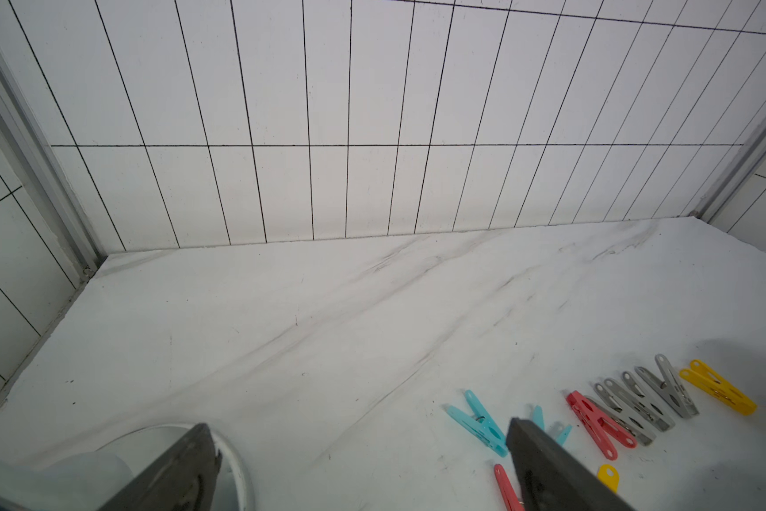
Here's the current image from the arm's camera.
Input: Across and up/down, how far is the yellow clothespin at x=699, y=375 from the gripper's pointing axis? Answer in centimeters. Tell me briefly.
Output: Move the gripper 36.5cm to the right and 15.2cm down.
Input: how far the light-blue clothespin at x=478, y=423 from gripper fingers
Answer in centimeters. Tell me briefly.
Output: Around 21.3cm to the light-blue clothespin at x=478, y=423.
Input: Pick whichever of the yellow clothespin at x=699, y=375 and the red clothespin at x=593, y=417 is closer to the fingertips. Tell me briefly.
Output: closer: the red clothespin
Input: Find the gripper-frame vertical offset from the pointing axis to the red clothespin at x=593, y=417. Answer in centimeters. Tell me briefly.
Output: The gripper should go 15.1cm down.
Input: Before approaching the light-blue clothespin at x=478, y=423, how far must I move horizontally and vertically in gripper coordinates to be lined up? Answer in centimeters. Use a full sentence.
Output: It's 10.8cm to the right and 14.6cm down in the gripper's frame.
